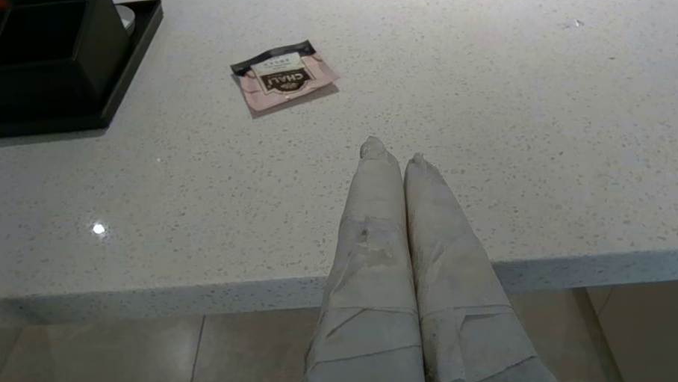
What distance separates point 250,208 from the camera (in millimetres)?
378

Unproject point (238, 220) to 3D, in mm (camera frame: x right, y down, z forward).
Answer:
(-76, 23, 370)

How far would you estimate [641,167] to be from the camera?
36.5cm

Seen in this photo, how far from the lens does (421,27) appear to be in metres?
0.54

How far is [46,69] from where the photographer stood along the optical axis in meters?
0.44

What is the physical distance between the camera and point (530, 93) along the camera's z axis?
442mm

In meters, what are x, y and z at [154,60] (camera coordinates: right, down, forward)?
(-0.205, -0.145, 0.554)

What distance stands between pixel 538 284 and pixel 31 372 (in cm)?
142.1

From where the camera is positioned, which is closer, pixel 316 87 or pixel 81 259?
pixel 81 259

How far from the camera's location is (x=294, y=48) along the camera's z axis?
528 mm

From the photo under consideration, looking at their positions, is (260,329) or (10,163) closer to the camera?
(10,163)

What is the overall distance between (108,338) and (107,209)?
1117 mm

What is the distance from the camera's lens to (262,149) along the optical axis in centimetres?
42.6

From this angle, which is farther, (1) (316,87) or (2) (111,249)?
(1) (316,87)

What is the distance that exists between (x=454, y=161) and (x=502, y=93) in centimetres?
10.5

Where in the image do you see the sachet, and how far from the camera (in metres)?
(281, 75), 0.496 metres

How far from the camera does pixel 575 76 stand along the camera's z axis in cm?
45.3

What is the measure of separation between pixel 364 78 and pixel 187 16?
278 millimetres
